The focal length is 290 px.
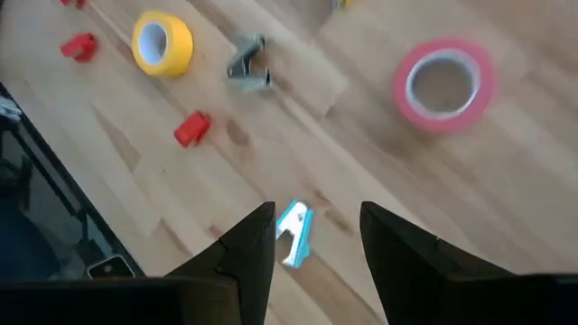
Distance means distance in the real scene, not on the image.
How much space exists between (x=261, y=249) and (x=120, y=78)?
1.213 feet

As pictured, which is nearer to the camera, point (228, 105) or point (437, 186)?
point (437, 186)

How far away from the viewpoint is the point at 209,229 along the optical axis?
0.33 m

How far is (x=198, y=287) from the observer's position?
0.04m

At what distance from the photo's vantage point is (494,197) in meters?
0.21

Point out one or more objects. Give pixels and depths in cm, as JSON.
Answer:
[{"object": "light blue staple remover", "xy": [293, 232], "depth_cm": 28.1}, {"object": "yellow tape roll", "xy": [163, 42], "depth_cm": 31.1}, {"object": "pink tape roll", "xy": [444, 81], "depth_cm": 21.2}]

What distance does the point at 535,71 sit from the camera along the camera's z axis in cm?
18.9

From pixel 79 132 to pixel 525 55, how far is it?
509mm

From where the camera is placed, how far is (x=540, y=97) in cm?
19.0

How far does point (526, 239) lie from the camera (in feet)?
0.67

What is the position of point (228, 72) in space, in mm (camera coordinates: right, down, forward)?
(-62, -84, 273)

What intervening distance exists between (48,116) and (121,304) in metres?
0.55

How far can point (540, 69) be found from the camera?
7.37 inches

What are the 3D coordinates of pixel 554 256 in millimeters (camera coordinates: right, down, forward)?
(179, 65, 200)

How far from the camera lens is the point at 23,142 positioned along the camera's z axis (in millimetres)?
479

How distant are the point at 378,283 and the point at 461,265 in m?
0.03

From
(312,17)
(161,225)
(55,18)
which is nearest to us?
(312,17)

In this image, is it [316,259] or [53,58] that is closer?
[316,259]
